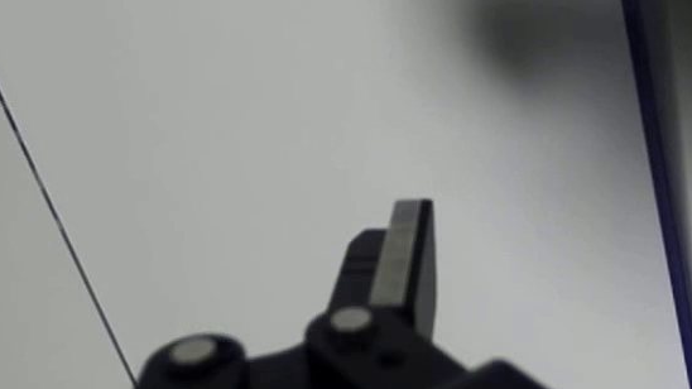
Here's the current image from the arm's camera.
**Which one is more in the foreground, the book located at (210, 18) or pixel (20, 214)?**
book located at (210, 18)

**What is the distance between the camera and pixel (616, 336)? Report lengths in millimeters. Number only.**
240

**From the camera's point of view, which is nearer: pixel (466, 195) or pixel (321, 240)?**
pixel (466, 195)

**Report the depth value at pixel (58, 353). Report lengths in millimeters. Number only.**
411

**Please tell me the depth of pixel (659, 225) as seen from the camera. Report lengths in millimeters. Number only.**
221

**Give me the range from the camera to pixel (618, 346). Report lengths in millimeters. Number only.**
240

